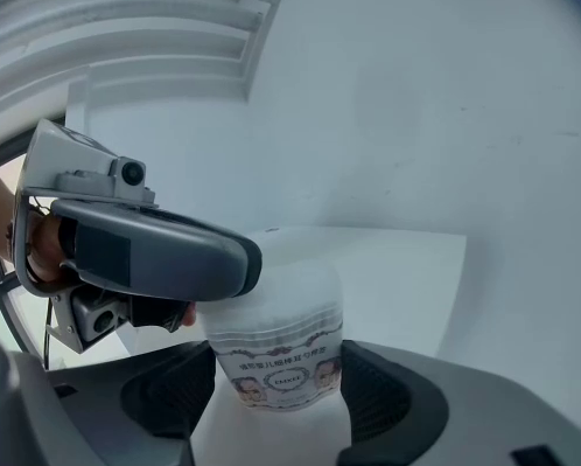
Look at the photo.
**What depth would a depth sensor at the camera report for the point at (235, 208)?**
Approx. 38.9 inches

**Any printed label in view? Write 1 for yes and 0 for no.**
1

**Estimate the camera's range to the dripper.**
No dripper visible

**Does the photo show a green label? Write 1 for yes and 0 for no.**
0

